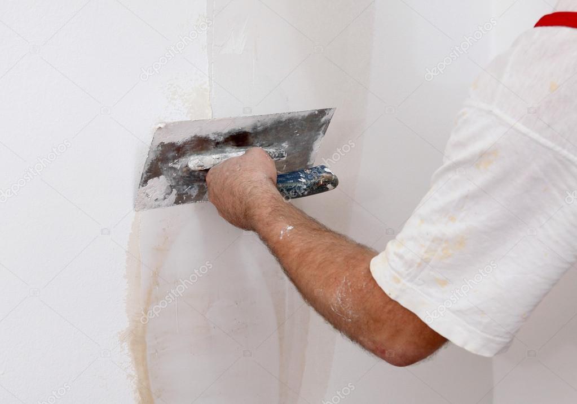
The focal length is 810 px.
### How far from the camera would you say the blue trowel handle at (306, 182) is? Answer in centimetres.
110.0cm

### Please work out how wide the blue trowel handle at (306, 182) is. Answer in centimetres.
3.6cm

